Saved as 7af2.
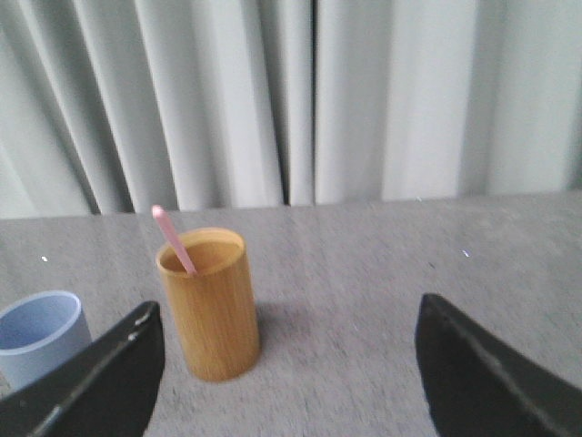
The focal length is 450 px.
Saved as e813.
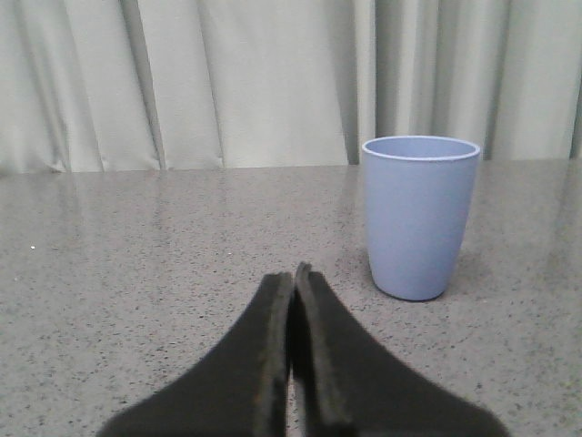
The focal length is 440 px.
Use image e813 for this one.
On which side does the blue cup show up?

Right.

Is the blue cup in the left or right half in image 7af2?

Left.

